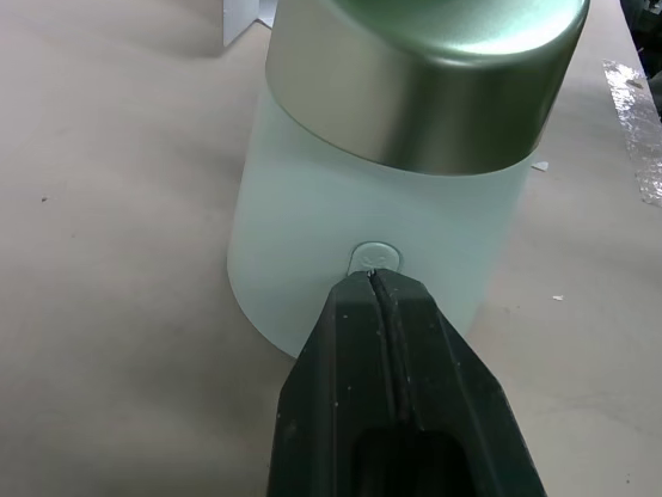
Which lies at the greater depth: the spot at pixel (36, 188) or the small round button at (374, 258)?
the spot at pixel (36, 188)

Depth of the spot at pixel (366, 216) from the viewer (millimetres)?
about 94 mm

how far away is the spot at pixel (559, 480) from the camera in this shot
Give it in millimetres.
about 110 mm

